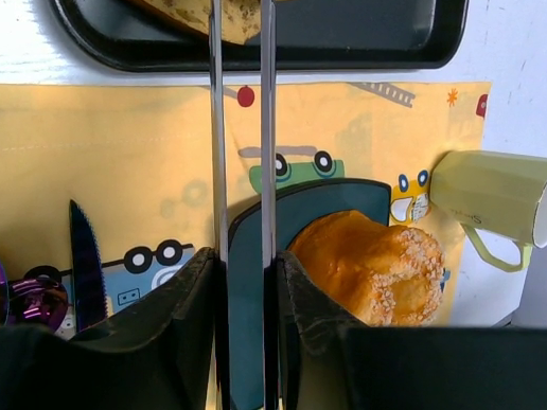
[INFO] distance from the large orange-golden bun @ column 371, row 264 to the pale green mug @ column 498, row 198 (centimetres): 18.1
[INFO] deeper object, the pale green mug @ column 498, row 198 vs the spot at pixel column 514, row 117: spot at pixel column 514, row 117
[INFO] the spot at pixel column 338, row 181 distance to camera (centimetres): 33.2
